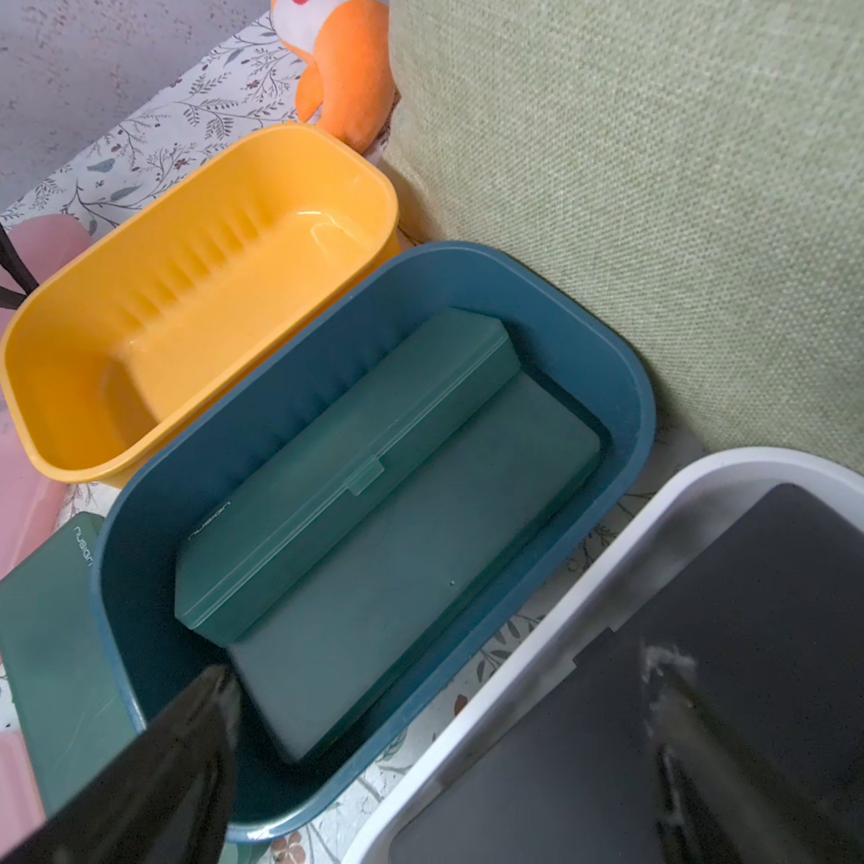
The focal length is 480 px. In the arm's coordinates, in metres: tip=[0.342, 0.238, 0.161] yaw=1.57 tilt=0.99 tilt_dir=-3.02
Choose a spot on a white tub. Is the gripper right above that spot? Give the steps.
White tub: pixel (502, 695)
Where the gripper would land: (485, 706)
Offset right in the picture ≈ 0.006 m
Offset up in the picture ≈ 0.003 m
Picture right, in the arm's axes = (cos(yaw), sin(yaw)) = (cos(1.57), sin(1.57)) = (0.001, 1.000)
Picture up, in the arm's axes = (-sin(yaw), cos(yaw)) = (-1.000, 0.001)
Move = offset right · picture right + offset up · picture up = 0.006 · (0.001, 1.000) + 0.003 · (-1.000, 0.001) = (-0.003, 0.006) m
New position = tip + move = (0.342, 0.238) + (-0.003, 0.006) = (0.339, 0.244) m
Distance to move = √((-0.003)² + 0.006²) = 0.007 m
Lined up (within 0.02 m)? 0.007 < 0.02, so yes
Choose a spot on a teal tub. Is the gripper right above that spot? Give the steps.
Teal tub: pixel (610, 343)
Where the gripper would land: (485, 706)
Offset right in the picture ≈ 0.061 m
Offset up in the picture ≈ 0.132 m
Picture right, in the arm's axes = (cos(yaw), sin(yaw)) = (cos(1.57), sin(1.57)) = (0.001, 1.000)
Picture up, in the arm's axes = (-sin(yaw), cos(yaw)) = (-1.000, 0.001)
Move = offset right · picture right + offset up · picture up = 0.061 · (0.001, 1.000) + 0.132 · (-1.000, 0.001) = (-0.132, 0.061) m
New position = tip + move = (0.342, 0.238) + (-0.132, 0.061) = (0.210, 0.299) m
Distance to move = √((-0.132)² + 0.061²) = 0.145 m
Lined up (within 0.02 m)? 0.145 ≥ 0.02, so no
